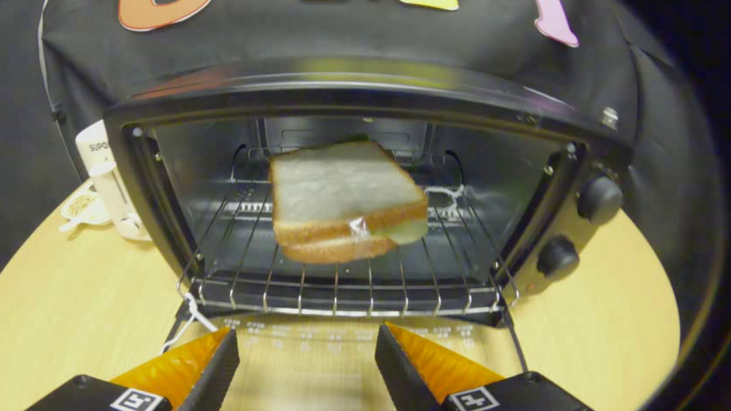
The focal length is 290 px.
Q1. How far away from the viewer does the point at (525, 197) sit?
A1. Around 161 millimetres

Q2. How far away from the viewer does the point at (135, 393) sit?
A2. Around 47 millimetres

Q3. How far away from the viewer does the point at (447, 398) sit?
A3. Around 69 millimetres

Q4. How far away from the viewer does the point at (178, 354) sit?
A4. Around 89 millimetres

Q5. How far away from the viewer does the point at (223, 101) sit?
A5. Around 102 millimetres

